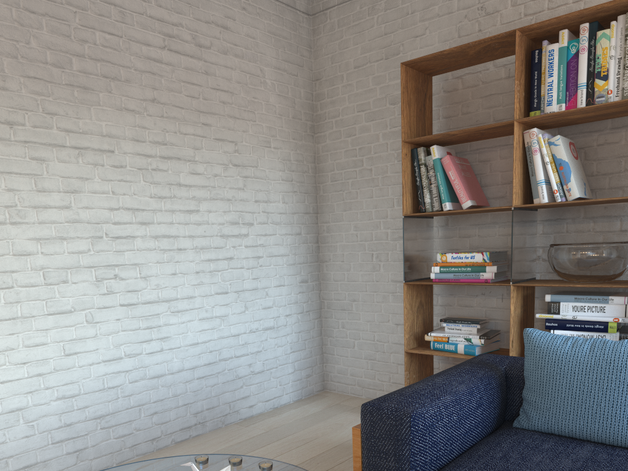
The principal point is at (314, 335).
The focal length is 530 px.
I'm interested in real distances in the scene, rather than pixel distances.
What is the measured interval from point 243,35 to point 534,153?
6.58 feet

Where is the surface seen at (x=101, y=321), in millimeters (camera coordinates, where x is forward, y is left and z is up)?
(2869, 1140, 76)

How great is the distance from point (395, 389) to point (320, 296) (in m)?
0.94

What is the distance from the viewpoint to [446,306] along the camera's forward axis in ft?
11.6

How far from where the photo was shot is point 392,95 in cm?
357

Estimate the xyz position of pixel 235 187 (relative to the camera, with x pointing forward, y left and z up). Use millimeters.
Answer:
(3496, 511, 962)

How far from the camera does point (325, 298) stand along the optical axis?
4223 mm

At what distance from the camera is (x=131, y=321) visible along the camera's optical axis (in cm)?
300

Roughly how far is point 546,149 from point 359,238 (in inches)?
59.2

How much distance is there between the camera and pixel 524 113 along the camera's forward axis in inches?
109

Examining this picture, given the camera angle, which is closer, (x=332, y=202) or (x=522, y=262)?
(x=522, y=262)

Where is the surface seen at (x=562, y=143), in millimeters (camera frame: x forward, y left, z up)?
(2637, -1223, 947)

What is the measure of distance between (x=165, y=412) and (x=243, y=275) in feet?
3.40

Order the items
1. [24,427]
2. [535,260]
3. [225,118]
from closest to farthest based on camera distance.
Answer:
[24,427], [535,260], [225,118]

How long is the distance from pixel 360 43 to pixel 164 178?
172 cm

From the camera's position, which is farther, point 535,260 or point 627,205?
point 535,260

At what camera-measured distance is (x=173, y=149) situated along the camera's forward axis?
312 cm

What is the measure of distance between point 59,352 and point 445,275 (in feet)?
7.05

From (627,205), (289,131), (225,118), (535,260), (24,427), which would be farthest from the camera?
(289,131)

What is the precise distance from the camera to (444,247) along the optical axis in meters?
3.49

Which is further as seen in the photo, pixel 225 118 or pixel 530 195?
pixel 225 118

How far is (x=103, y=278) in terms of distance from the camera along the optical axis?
2.86 meters

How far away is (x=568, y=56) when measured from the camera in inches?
101
